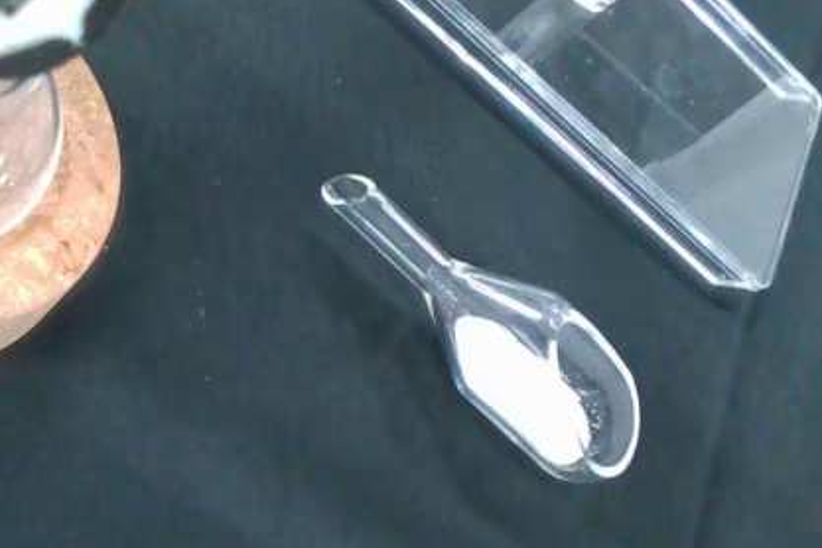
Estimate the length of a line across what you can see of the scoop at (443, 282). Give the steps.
Physical size ≈ 10.7 cm
Endpoints: (334, 180), (632, 457)
Size in the image = sqrt((632 - 334)^2 + (457 - 180)^2) = 407 px
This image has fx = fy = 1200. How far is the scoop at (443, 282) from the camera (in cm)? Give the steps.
Depth = focal length * physical size / size in the image = 1200 * 10.7 / 407 = 31.5 cm
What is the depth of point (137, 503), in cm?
26.0
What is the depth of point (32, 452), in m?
0.25
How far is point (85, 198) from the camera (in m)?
0.24
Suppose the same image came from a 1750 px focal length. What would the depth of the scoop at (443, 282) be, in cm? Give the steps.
Depth = focal length * physical size / size in the image = 1750 * 10.7 / 407 = 46.0 cm
